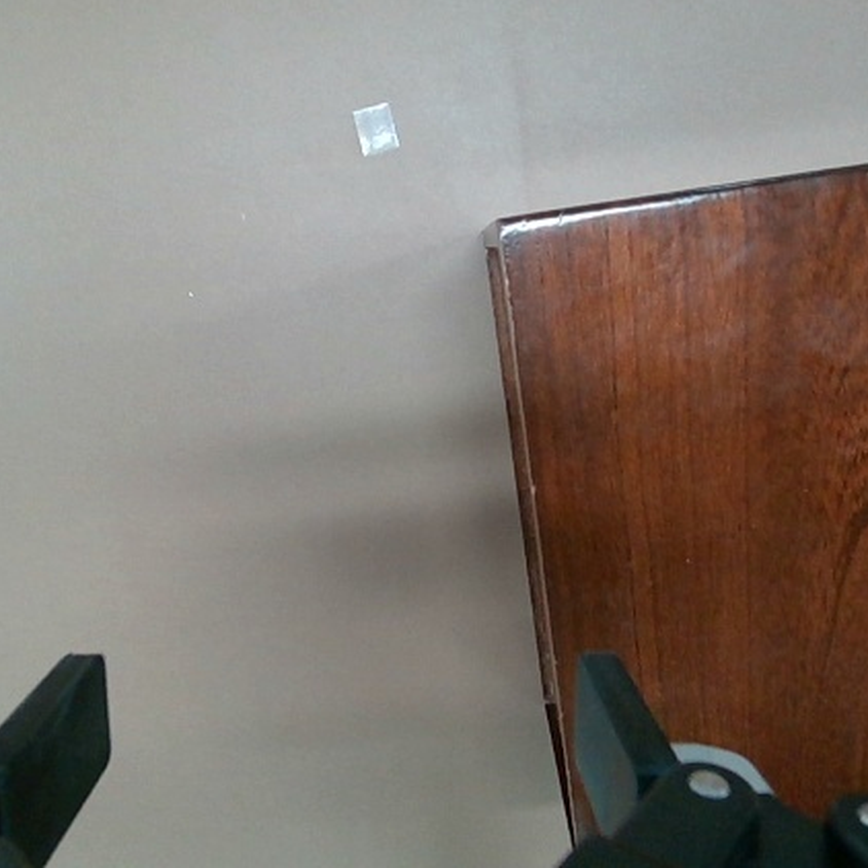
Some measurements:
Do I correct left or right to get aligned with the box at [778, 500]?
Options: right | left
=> right
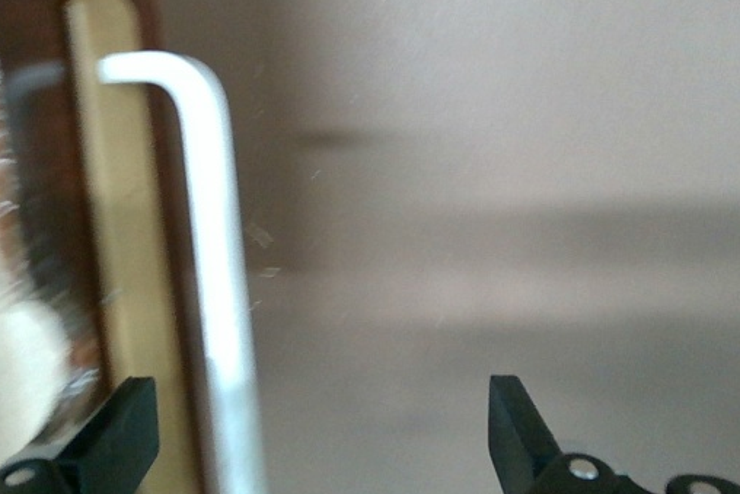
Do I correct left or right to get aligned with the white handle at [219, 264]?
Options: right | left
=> left
